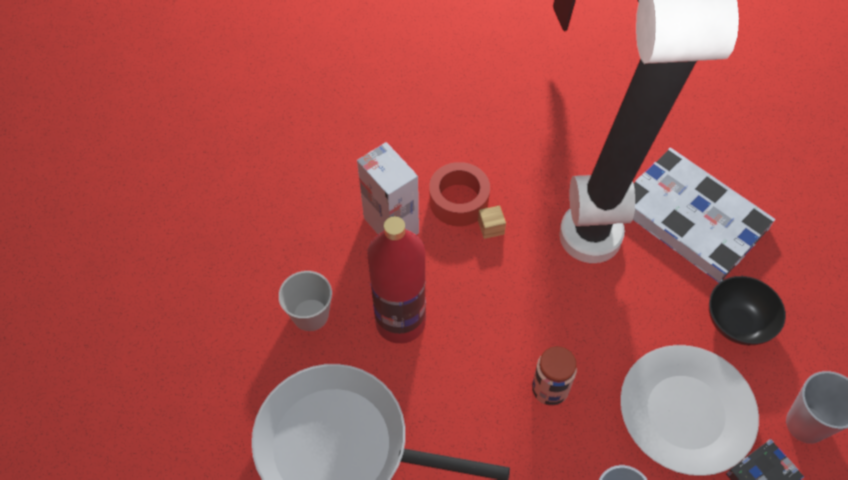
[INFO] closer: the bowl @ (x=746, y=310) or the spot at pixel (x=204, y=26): bowl @ (x=746, y=310)
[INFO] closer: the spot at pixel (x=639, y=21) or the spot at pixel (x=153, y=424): spot at pixel (x=639, y=21)
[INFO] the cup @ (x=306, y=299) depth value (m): 1.55
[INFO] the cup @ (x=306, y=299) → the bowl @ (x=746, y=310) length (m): 0.77
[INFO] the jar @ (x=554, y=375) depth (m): 1.37
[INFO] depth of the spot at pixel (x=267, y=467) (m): 1.38
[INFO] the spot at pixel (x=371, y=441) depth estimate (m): 1.42
